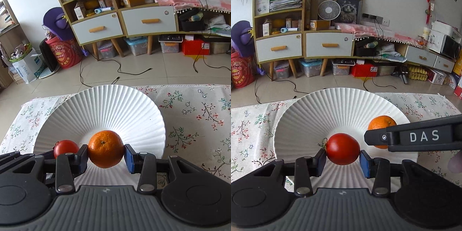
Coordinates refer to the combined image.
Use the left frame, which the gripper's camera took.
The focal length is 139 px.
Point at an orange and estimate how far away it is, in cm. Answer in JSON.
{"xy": [105, 149], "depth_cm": 12.4}
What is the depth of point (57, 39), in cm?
103.0
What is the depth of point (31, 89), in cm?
127.1
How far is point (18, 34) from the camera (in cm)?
123.7
